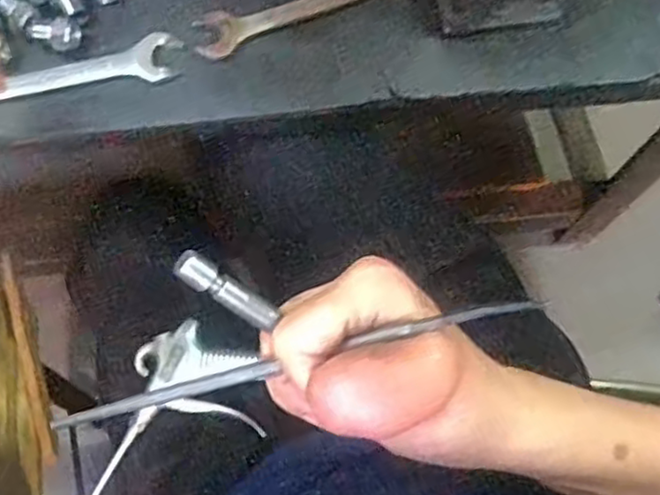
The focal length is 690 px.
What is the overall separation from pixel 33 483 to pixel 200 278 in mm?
360

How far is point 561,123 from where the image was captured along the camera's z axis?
1040mm

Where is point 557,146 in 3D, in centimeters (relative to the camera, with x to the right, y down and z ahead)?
(32.5, -15.0, 106.8)

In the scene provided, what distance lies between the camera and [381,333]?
0.844 ft

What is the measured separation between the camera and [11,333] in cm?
49.3

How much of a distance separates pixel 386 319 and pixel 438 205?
0.260 metres

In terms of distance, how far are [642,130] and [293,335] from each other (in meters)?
0.832

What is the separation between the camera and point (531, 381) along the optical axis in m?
0.294

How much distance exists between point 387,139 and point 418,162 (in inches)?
1.05

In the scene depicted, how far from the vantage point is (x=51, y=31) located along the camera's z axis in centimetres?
44.0

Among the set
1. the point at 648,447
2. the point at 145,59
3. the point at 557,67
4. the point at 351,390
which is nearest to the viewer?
the point at 351,390

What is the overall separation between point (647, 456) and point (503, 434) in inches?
2.41

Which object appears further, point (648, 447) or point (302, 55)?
point (302, 55)

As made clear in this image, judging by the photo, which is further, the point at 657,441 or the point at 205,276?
the point at 657,441

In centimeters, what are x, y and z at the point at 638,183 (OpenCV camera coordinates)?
(41.9, -9.2, 103.1)

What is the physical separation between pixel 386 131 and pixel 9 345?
0.319 m

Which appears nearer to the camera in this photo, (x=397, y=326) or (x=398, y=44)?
(x=397, y=326)

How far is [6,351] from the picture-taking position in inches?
19.14

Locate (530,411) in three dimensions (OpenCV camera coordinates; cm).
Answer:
(7.4, 6.2, 28.0)

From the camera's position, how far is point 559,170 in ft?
3.594

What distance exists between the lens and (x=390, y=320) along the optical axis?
0.259m

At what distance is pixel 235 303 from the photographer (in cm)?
26.1

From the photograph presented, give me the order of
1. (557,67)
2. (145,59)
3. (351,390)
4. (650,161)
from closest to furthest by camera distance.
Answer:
1. (351,390)
2. (145,59)
3. (557,67)
4. (650,161)
